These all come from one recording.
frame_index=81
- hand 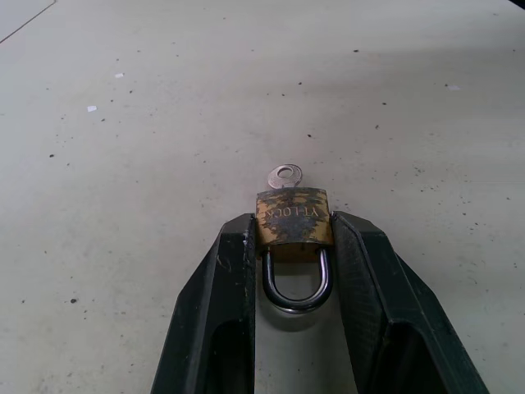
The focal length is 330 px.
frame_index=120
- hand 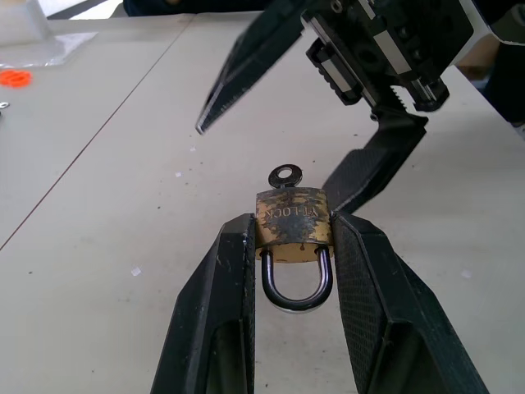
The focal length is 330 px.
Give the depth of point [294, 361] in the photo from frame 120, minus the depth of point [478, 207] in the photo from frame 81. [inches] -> 1.5 inches
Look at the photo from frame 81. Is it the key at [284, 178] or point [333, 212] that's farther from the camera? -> the key at [284, 178]
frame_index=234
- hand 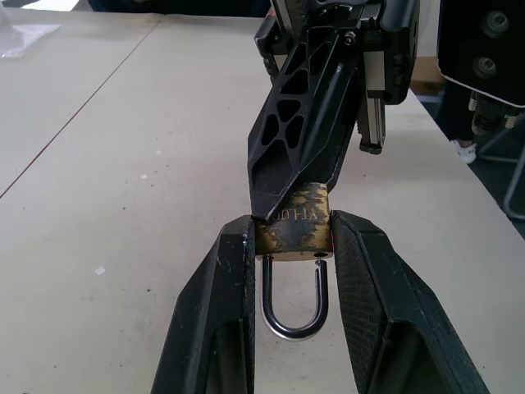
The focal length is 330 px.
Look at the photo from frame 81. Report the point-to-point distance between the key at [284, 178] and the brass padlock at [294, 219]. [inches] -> ~1.2 inches
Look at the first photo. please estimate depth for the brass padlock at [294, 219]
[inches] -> ~3.7 inches
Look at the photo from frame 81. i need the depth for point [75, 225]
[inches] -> ~4.4 inches
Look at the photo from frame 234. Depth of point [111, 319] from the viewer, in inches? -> ~6.9 inches
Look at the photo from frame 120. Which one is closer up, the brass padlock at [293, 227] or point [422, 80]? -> the brass padlock at [293, 227]
